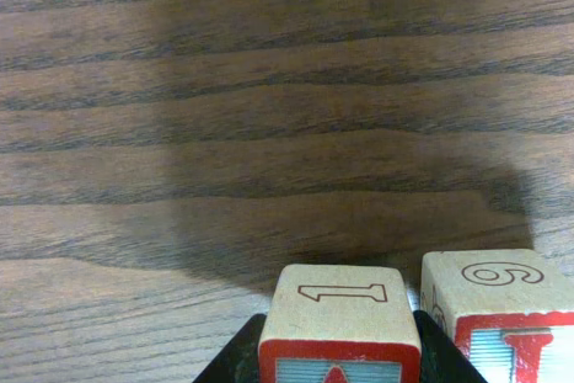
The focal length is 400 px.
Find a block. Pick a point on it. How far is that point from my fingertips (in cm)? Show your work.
Where the fingertips would meet: at (327, 336), depth: about 9.5 cm
Block: at (341, 344), depth: about 7.1 cm
Forward = object depth - fingertip depth = 7.1 - 9.5 = -2.4 cm
Right of the fingertips: about 0.3 cm
Down from the fingertips: about -0.7 cm
Straight-line distance = sqrt(forward^2 + right^2 + down^2) = sqrt((-2.4)^2 + 0.3^2 + (-0.7)^2) = 2.5 cm
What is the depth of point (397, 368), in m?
0.072
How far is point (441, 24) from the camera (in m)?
0.090
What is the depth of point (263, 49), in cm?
9.2
